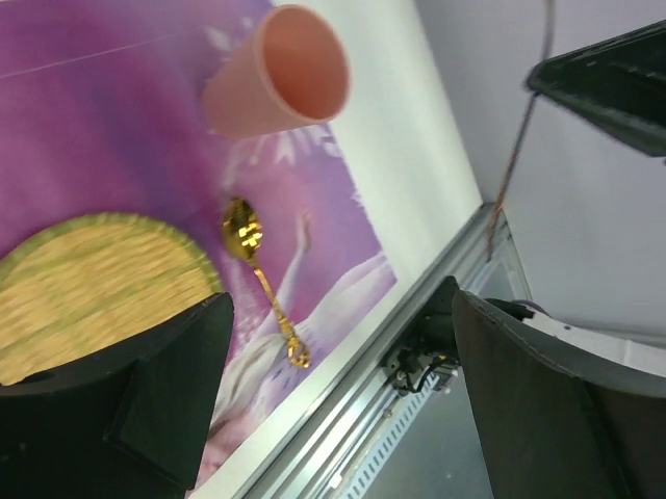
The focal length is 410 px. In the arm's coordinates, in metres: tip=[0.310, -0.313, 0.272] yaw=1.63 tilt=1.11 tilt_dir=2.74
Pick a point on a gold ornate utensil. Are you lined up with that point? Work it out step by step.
Gold ornate utensil: at (241, 228)
Spot straight below the gripper: (146, 288)
Error right in the picture ≈ 0.079 m
Error up in the picture ≈ 0.054 m
Picture right, in the arm's axes = (cos(yaw), sin(yaw)) = (cos(1.63), sin(1.63)) = (-0.059, 0.998)
Picture up, in the arm's axes = (-sin(yaw), cos(yaw)) = (-0.998, -0.059)
Move = error right · picture right + error up · picture up = 0.079 · (-0.059, 0.998) + 0.054 · (-0.998, -0.059) = (-0.059, 0.076) m
Target = tip + move = (0.310, -0.313) + (-0.059, 0.076) = (0.251, -0.237) m
Length of the move = √((-0.059)² + 0.076²) = 0.096 m
Lined up (within 0.02 m)? 0.096 ≥ 0.02, so no
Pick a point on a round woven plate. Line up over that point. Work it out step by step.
Round woven plate: at (96, 280)
Spot straight below the gripper: (146, 288)
Error right in the picture ≈ -0.038 m
Error up in the picture ≈ 0.006 m
Picture right, in the arm's axes = (cos(yaw), sin(yaw)) = (cos(1.63), sin(1.63)) = (-0.059, 0.998)
Picture up, in the arm's axes = (-sin(yaw), cos(yaw)) = (-0.998, -0.059)
Move = error right · picture right + error up · picture up = -0.038 · (-0.059, 0.998) + 0.006 · (-0.998, -0.059) = (-0.004, -0.038) m
Target = tip + move = (0.310, -0.313) + (-0.004, -0.038) = (0.306, -0.351) m
Length of the move = √((-0.004)² + (-0.038)²) = 0.038 m
Already lined up (within 0.02 m)? 0.038 ≥ 0.02, so no
